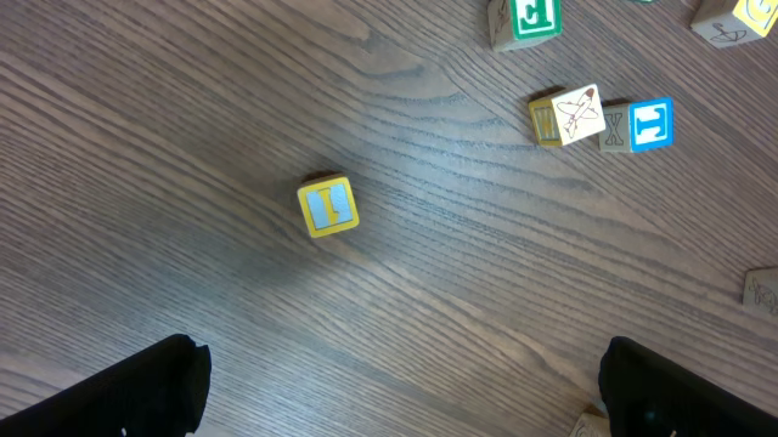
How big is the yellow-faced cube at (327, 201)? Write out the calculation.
True span: about 3.2 cm
Edge pixels: (320, 178), (336, 232)
Apparent span = sqrt((336 - 320)^2 + (232 - 178)^2) = 56 px
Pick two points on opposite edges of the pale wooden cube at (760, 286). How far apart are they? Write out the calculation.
True span: about 3.2 cm
Edge pixels: (760, 270), (760, 311)
Apparent span = 311 - 270 = 41 px
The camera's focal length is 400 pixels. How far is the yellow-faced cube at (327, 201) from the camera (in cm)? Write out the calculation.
Depth = focal length * true span / apparent span = 400 * 3.2 / 56 = 22.9 cm
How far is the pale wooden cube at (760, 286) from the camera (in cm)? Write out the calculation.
Depth = focal length * true span / apparent span = 400 * 3.2 / 41 = 31.2 cm
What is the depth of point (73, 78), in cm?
22.1
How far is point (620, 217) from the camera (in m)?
0.289
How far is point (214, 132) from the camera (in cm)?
23.7
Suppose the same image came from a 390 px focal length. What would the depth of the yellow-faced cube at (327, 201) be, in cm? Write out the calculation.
Depth = focal length * true span / apparent span = 390 * 3.2 / 56 = 22.3 cm
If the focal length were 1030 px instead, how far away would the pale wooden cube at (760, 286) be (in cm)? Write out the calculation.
Depth = focal length * true span / apparent span = 1030 * 3.2 / 41 = 80.4 cm
